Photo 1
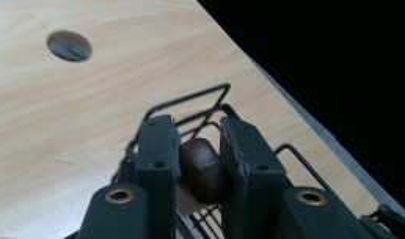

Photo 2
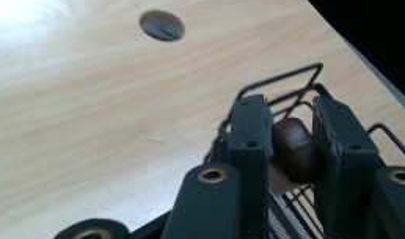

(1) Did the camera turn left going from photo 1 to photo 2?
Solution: yes
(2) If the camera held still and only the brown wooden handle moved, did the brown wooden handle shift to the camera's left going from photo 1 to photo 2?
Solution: no
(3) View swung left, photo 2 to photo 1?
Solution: no
